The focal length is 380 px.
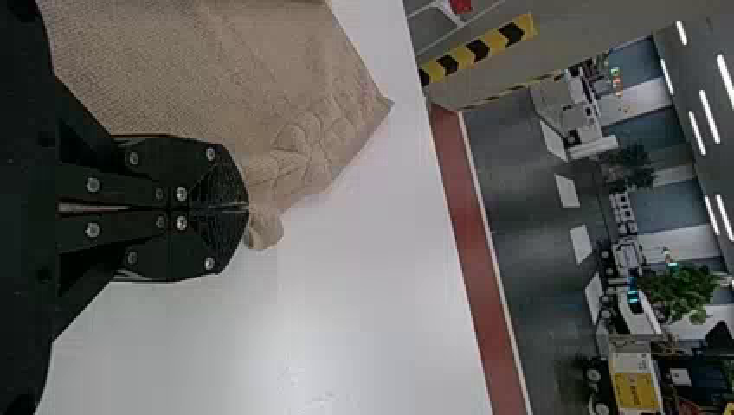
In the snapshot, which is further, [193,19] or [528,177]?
[528,177]

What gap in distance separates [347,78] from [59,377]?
332 millimetres

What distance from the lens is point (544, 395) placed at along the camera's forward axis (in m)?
3.150

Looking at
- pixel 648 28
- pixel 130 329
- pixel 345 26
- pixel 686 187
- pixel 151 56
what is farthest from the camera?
pixel 686 187

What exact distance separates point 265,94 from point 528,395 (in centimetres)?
326.1

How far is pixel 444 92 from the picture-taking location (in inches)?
99.42

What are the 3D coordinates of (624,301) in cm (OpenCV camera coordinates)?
(409.9, 156.6, 607.4)

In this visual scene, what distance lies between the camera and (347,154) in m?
0.375

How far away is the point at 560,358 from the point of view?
378.1cm

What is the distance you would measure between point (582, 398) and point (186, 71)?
198.29 inches

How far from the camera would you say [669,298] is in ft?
23.243

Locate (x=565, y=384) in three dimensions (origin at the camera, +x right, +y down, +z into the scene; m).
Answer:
(1.912, 1.780, 3.701)

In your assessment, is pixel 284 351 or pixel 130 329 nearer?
pixel 130 329

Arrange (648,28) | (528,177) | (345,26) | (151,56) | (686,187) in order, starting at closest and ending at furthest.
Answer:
(151,56) → (345,26) → (648,28) → (528,177) → (686,187)

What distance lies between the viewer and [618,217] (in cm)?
1092.9

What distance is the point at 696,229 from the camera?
10029 millimetres

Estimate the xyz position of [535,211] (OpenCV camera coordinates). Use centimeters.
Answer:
(193.4, 7.1, 444.4)

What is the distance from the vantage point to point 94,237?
0.120 meters

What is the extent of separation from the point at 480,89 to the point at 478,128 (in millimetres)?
918

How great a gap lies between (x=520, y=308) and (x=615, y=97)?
9754 millimetres

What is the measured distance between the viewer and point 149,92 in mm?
240

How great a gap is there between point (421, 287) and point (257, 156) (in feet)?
0.791

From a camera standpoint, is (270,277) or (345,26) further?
(345,26)
